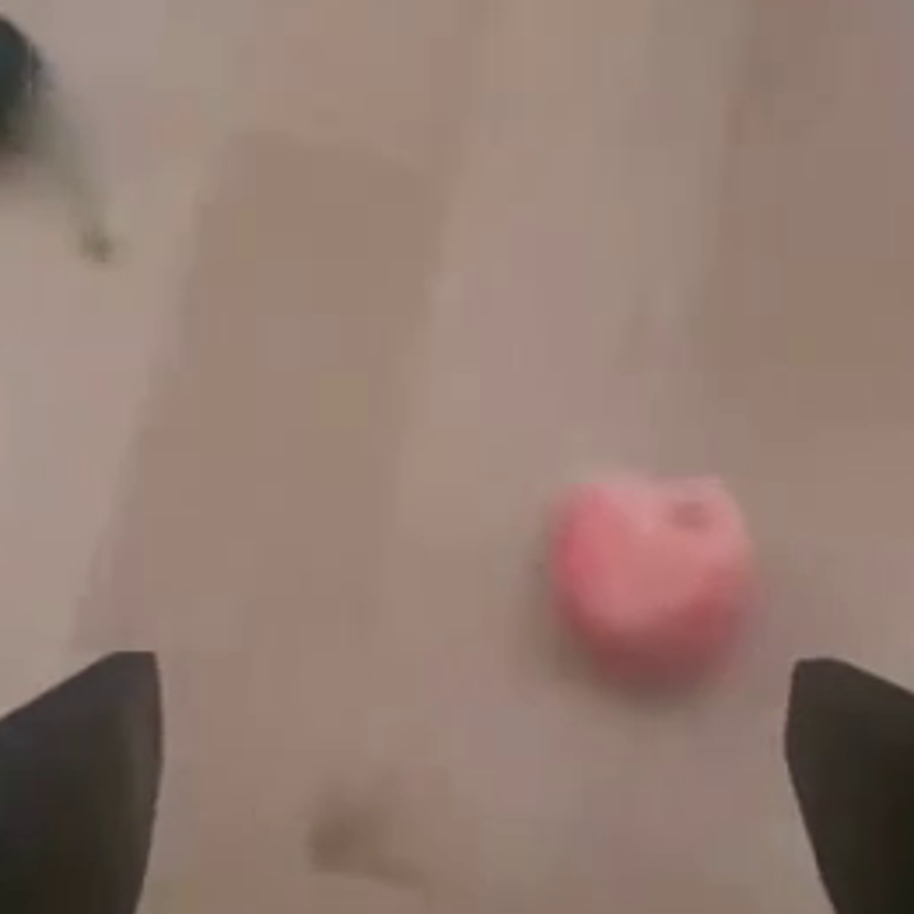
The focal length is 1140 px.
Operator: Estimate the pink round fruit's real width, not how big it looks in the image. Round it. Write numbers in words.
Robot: three centimetres
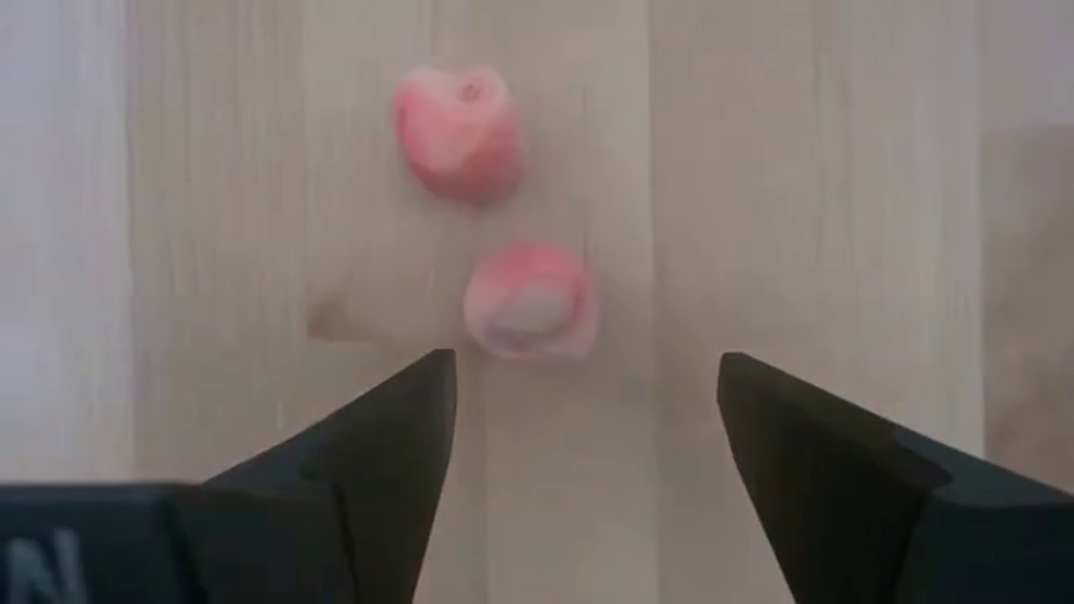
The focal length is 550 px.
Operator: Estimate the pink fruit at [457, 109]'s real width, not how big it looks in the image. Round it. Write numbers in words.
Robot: three centimetres
